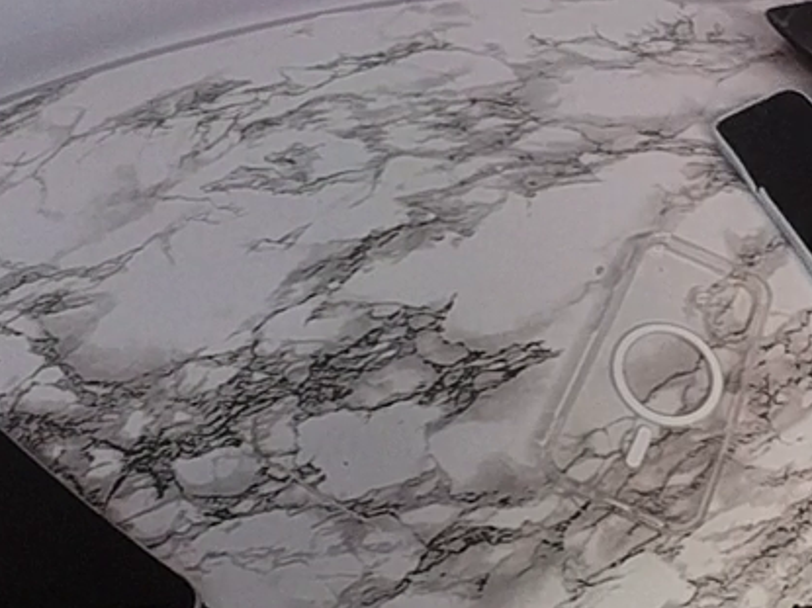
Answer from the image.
Query: For a two-finger grasp, how wide is the case seen at column 676, row 284?
Result: 8.5 cm.
Query: closer to camera: the case seen at column 676, row 284 or the black phone seen at column 59, row 581?
Result: The black phone.
Query: For the log: distance between the black phone seen at column 59, row 581 and the case seen at column 676, row 284?
Result: 32.6 cm.
